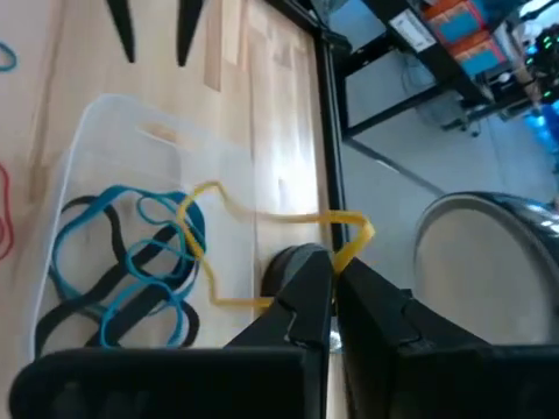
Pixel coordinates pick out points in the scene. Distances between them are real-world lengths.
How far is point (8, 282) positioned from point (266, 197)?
0.259m

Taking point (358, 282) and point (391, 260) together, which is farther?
point (391, 260)

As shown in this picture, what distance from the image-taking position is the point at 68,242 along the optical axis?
0.951 feet

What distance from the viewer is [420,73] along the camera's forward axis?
10.555 feet

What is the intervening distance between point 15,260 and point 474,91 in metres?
1.569

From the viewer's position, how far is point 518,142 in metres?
4.430

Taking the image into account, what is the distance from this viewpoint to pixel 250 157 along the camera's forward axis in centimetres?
45.4

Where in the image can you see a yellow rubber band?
(271, 215)

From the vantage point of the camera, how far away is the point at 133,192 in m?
0.338

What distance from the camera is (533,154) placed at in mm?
4184

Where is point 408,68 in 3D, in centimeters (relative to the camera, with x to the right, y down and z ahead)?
(107.9, -118.5, 310.3)

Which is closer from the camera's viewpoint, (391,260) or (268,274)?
(268,274)

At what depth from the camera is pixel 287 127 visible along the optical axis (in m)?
0.518

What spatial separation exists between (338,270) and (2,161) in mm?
284

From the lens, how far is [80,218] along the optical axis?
11.04 inches

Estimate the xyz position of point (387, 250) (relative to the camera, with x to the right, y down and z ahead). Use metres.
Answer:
(0.647, 0.248, 2.242)

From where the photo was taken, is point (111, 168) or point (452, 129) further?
point (452, 129)

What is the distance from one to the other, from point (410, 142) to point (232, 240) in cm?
271.6
